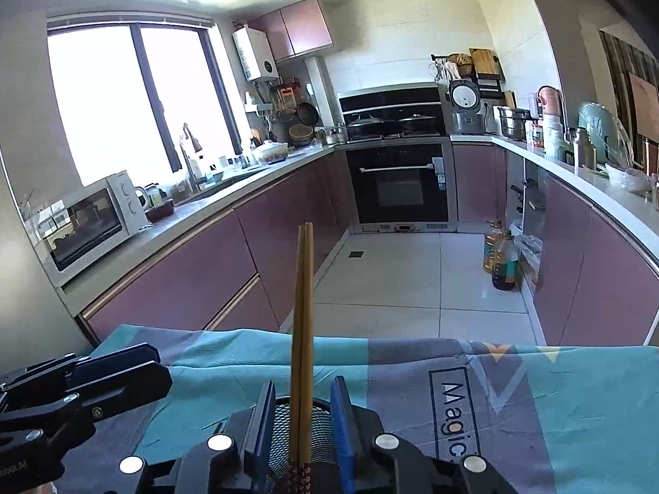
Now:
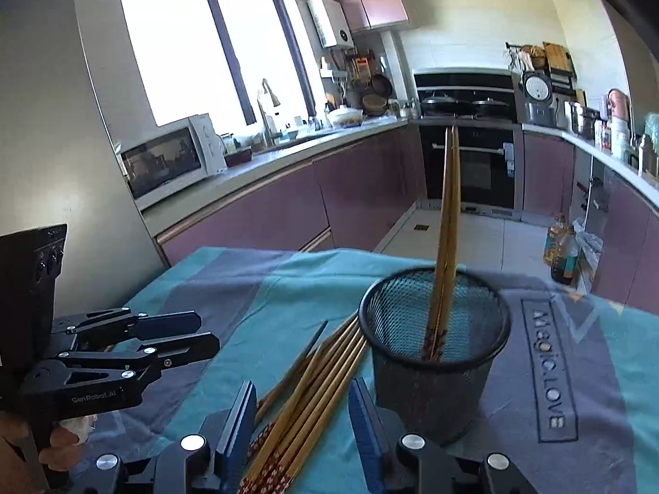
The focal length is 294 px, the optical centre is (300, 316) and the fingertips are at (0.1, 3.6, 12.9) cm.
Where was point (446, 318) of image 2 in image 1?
[307, 451]
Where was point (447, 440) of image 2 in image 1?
out of view
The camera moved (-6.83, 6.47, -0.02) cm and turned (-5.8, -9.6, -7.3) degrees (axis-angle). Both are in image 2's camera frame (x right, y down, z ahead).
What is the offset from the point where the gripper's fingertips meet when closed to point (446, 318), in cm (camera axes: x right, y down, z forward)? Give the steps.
Same point in image 1: (307, 451)
Lens distortion: too large to triangulate
Estimated depth ~ 16.4 cm
Right of the camera ~ 8.9 cm
Down from the camera ~ 0.1 cm
Offset = (right, down, depth) - fingertips = (8.9, 0.1, 16.4) - (0.1, 3.6, 12.9) = (8.8, -3.5, 3.5) cm
Is that point where the fingertips would close? no
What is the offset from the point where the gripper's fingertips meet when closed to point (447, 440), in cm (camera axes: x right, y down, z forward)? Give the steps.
Same point in image 1: out of view, so can't triangulate
Estimated depth ~ 17.0 cm
Right of the camera ~ 10.1 cm
Down from the camera ~ 8.5 cm
Offset = (right, down, depth) - fingertips = (10.1, 8.5, 17.0) - (0.1, 3.6, 12.9) = (10.0, 4.9, 4.1) cm
Is that point where the fingertips would close? no
